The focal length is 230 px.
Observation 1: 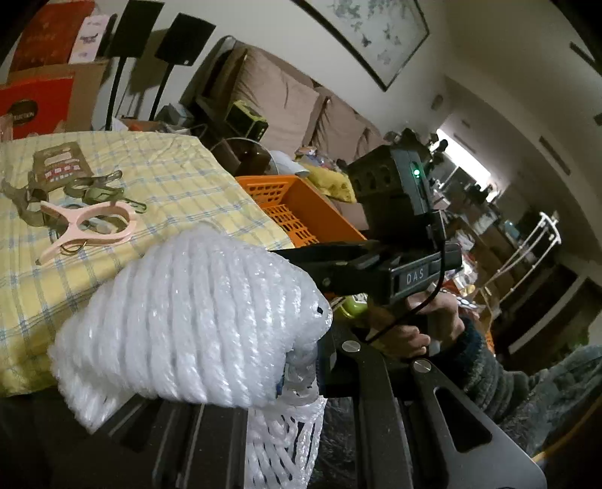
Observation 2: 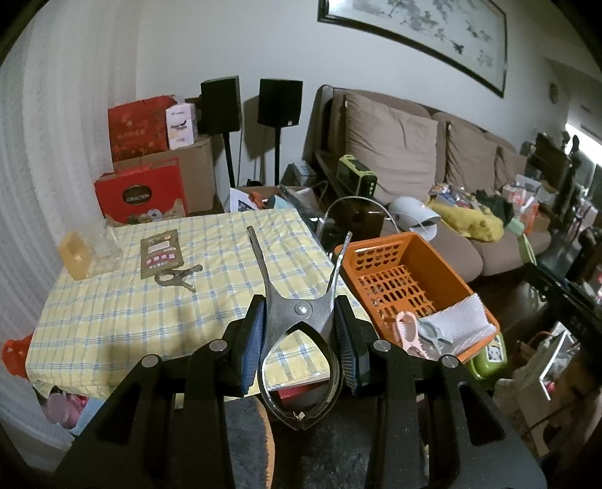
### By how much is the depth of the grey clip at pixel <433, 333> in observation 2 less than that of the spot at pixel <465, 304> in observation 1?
321 mm.

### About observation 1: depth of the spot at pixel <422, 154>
About 2711 mm.

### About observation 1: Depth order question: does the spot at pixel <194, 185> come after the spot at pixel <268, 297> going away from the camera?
Yes.

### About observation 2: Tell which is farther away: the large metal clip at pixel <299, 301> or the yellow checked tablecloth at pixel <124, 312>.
The yellow checked tablecloth.

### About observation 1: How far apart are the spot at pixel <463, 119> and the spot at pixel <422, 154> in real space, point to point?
About 1729 mm.

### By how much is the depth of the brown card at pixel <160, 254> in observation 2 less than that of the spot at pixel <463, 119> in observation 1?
2666 mm.

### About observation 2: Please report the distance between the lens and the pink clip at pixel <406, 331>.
About 373 mm.

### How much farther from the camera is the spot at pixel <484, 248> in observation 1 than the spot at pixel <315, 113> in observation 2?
743 mm.

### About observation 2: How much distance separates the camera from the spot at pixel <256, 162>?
About 1180 mm.

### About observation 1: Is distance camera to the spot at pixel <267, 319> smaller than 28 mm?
No.

